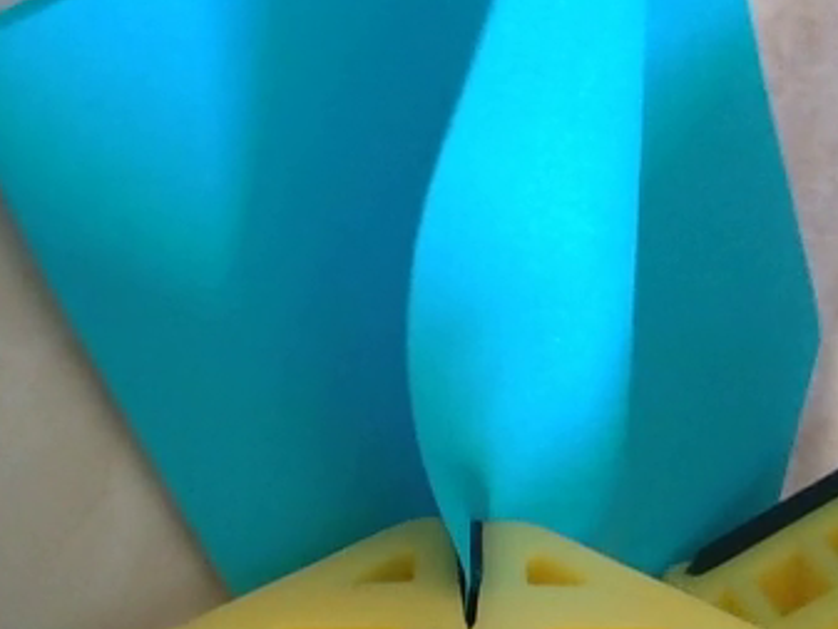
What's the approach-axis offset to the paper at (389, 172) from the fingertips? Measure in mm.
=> 9 mm
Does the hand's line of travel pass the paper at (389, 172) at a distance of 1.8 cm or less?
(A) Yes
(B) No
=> B
